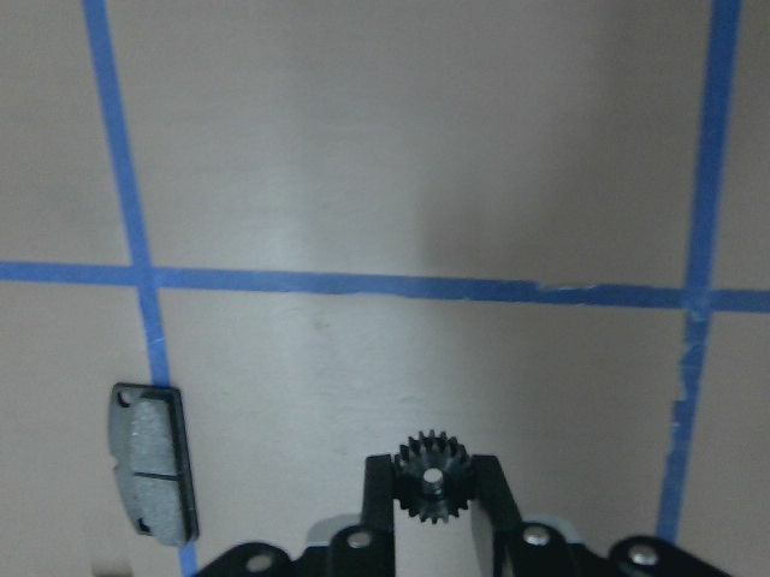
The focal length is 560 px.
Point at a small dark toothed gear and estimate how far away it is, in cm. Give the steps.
Pixel: (434, 471)
Opposite edges: (432, 430), (436, 522)
Apparent size = √((436 - 432)² + (522 - 430)²) = 92 px
True size ≈ 2.4 cm
Distance from the camera = focal length · true size / apparent size = 560 · 2.4 / 92 = 14.6 cm
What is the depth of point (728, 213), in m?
0.218
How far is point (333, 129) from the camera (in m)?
0.227
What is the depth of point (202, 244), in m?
0.249
